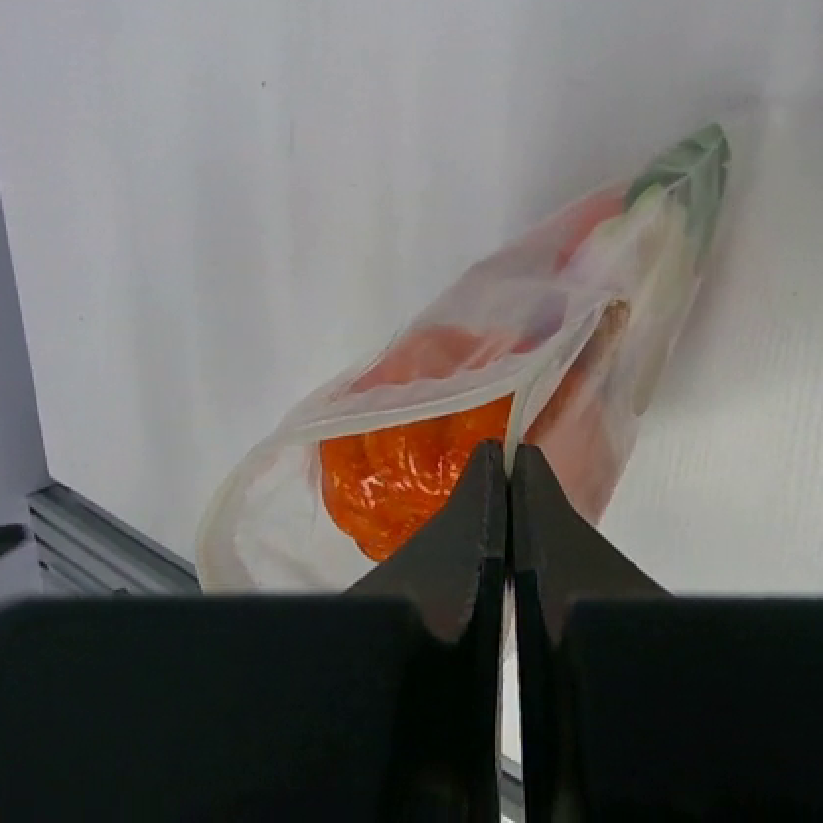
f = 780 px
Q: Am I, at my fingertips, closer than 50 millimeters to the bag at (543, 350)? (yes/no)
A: yes
